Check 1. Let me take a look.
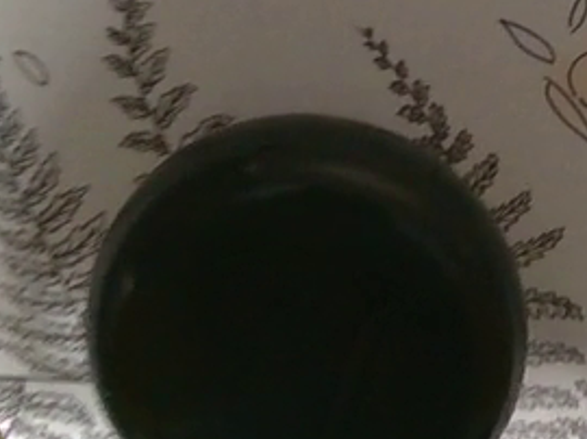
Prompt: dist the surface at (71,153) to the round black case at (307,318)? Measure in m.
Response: The direct distance between the surface at (71,153) and the round black case at (307,318) works out to 0.038m.

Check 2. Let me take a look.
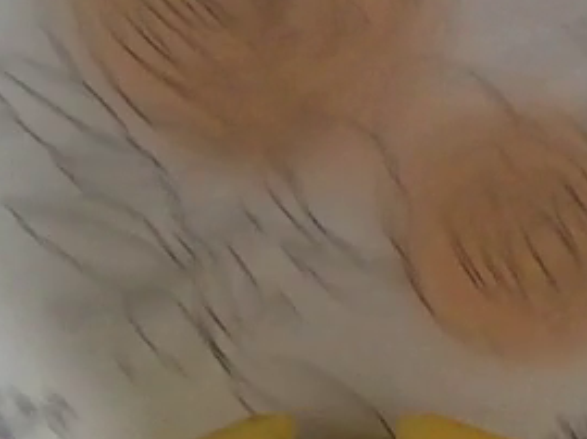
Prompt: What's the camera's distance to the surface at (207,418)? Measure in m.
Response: The scene depth at the surface at (207,418) is 0.098m.

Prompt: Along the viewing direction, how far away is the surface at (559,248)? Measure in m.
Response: The surface at (559,248) appears at a camera distance of 0.093m.

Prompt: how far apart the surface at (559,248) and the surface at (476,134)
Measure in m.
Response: The actual distance between the surface at (559,248) and the surface at (476,134) is close to 0.016m.

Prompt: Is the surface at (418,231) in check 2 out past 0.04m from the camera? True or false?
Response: true

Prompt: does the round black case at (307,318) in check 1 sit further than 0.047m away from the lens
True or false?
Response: true

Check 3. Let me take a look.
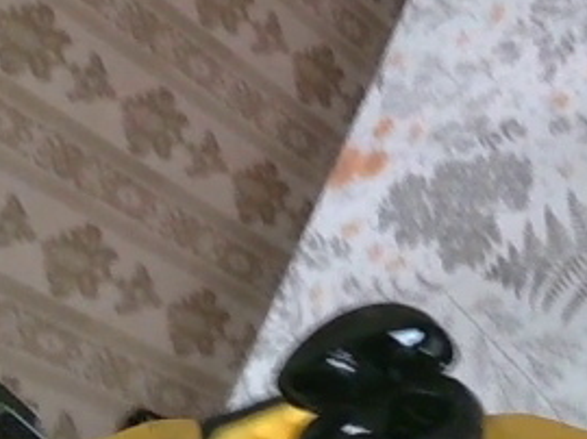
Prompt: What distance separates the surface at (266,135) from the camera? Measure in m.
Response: The estimated depth of the surface at (266,135) from the camera is 0.865m.

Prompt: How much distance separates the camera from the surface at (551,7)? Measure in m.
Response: Looking through the camera, the surface at (551,7) is about 0.705m away.

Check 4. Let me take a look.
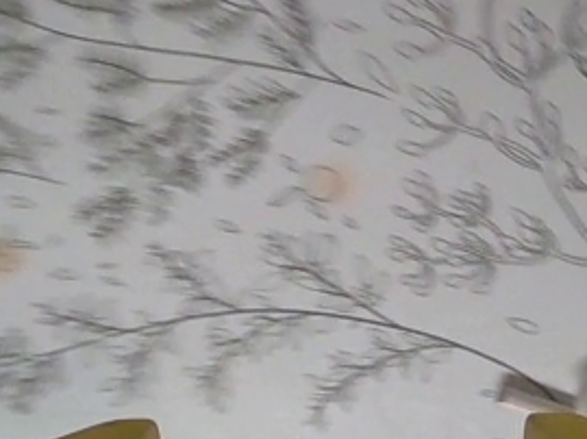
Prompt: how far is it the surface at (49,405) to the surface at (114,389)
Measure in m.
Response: The distance from the surface at (49,405) to the surface at (114,389) is 0.022m.

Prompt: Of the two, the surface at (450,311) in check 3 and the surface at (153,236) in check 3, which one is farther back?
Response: Between the surface at (450,311) in check 3 and the surface at (153,236) in check 3, the one lying at greater depth is the surface at (153,236) in check 3.

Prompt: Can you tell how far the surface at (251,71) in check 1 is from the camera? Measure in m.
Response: The surface at (251,71) in check 1 appears at a camera distance of 0.101m.

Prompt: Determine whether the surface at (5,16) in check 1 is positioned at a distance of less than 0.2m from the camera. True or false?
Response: true

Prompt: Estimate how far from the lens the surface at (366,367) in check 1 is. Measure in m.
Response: The camera is separated from the surface at (366,367) in check 1 by 0.092m.

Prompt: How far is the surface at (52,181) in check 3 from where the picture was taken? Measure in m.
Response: The camera's distance to the surface at (52,181) in check 3 comes out to 0.738m.

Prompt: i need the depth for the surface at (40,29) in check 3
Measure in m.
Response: The range from the camera to the surface at (40,29) in check 3 is 0.719m.

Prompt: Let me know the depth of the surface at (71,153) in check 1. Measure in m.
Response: The distance from the camera to the surface at (71,153) in check 1 is 0.107m.

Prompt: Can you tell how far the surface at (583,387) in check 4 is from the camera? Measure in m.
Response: From the lens, the surface at (583,387) in check 4 is about 0.202m away.

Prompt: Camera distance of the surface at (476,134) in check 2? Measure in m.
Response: The depth of the surface at (476,134) in check 2 is 0.091m.

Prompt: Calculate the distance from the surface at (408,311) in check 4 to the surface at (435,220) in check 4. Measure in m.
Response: The distance separating the surface at (408,311) in check 4 and the surface at (435,220) in check 4 is roughly 0.024m.

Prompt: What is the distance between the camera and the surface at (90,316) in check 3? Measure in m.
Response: The camera sees the surface at (90,316) in check 3 at a depth of 0.770m.

